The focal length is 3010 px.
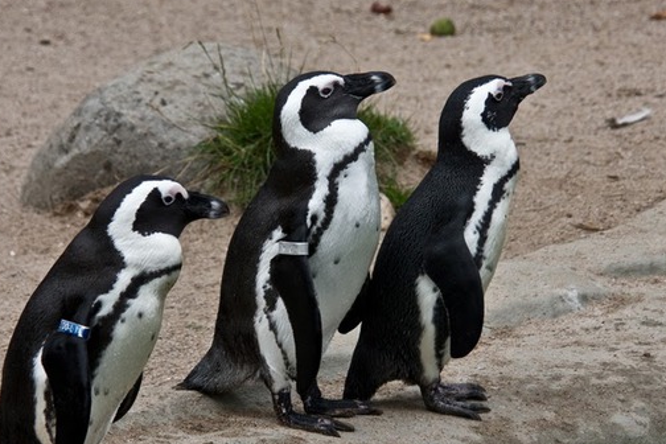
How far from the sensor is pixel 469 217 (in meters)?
7.98

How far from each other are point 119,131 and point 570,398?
5.51m

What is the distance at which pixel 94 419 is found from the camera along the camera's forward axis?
6.71 metres

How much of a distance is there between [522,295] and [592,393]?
6.13ft

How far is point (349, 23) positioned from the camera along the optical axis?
1963 cm

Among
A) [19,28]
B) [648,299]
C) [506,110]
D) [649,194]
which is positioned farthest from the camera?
[19,28]

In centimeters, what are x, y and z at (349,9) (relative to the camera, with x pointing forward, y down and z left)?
(2018, -142, -11)

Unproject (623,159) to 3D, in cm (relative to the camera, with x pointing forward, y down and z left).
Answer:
(1410, -29, -136)

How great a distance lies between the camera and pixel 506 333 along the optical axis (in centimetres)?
993

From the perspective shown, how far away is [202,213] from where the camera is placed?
6.96 meters

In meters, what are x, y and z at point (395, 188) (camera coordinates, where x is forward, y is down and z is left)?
(13.26, -0.15, -0.28)

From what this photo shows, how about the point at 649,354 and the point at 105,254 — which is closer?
the point at 105,254

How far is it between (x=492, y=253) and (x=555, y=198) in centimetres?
526

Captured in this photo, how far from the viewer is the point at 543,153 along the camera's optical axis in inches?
569

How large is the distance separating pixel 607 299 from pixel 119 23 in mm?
9444

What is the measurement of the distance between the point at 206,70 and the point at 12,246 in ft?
4.70

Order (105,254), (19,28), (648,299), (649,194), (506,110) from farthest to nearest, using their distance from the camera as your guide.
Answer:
(19,28) > (649,194) > (648,299) > (506,110) > (105,254)

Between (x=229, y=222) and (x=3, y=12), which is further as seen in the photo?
(x=3, y=12)

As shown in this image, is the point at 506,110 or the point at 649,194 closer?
the point at 506,110

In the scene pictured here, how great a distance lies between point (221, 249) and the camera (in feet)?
42.2

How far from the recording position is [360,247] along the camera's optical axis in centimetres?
787

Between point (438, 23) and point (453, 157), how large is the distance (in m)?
11.0

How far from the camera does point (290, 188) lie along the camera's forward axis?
7.91 meters
